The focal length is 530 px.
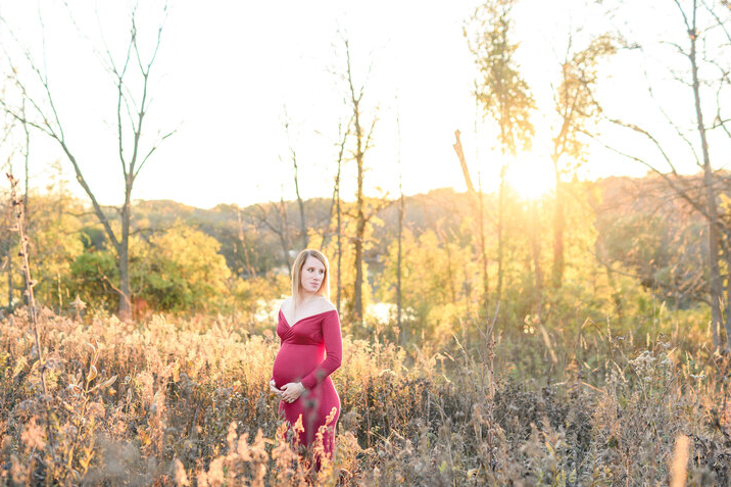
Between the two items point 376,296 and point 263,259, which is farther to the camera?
point 263,259

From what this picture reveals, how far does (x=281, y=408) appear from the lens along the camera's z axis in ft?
11.0

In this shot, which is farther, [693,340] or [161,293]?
[161,293]

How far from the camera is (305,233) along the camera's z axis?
1395 centimetres

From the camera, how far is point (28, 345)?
5.72m

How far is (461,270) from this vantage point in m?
18.7

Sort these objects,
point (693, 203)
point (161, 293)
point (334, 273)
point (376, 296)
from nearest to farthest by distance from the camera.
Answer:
1. point (693, 203)
2. point (334, 273)
3. point (161, 293)
4. point (376, 296)

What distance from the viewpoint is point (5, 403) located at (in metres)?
4.16

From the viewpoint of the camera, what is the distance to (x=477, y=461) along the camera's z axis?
3.55 meters

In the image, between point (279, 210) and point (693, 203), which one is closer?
point (693, 203)

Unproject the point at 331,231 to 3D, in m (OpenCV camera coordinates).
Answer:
(-0.87, -0.31, 13.47)

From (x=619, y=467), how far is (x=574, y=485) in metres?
0.69

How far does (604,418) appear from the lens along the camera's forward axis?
3760 mm

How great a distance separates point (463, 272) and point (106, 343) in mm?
13839

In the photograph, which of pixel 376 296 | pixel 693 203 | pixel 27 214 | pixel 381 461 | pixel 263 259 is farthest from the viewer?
pixel 263 259

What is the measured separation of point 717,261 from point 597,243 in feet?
81.5

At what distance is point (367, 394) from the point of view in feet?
17.2

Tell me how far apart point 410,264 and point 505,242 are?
5.30 m

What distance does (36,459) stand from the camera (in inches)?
100

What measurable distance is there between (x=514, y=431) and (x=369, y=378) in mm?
1653

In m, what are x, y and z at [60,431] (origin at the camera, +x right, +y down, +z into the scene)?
(-1.35, 0.83, 2.33)

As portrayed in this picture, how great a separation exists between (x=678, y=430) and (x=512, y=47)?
10202mm

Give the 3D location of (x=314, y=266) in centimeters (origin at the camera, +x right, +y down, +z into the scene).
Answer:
(-33, 16, 350)
